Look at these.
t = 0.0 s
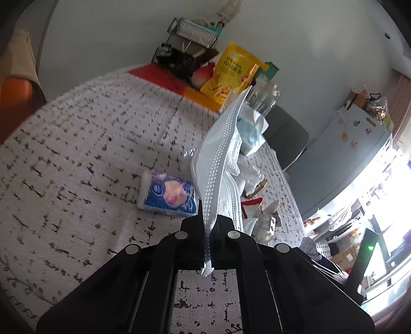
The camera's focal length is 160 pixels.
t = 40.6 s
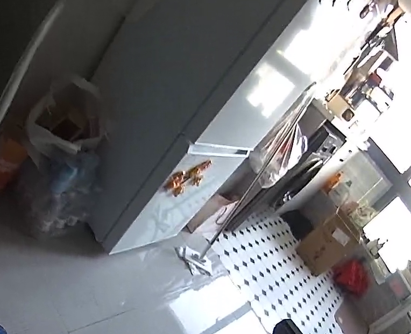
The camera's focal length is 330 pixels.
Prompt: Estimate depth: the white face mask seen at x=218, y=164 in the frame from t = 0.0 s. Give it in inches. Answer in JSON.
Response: {"result_in": 4.5}

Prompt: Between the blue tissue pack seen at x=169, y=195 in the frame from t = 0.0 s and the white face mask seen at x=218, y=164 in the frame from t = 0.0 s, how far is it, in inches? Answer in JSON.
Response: {"result_in": 4.0}

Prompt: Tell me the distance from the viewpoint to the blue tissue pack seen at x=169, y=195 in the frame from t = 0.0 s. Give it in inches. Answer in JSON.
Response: {"result_in": 7.6}

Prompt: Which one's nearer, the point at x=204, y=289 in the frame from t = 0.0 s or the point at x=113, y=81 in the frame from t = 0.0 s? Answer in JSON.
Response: {"result": "point at x=204, y=289 in the frame from t = 0.0 s"}

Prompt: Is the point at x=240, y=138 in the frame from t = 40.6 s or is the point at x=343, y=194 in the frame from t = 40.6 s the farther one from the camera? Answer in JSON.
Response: {"result": "point at x=343, y=194 in the frame from t = 40.6 s"}

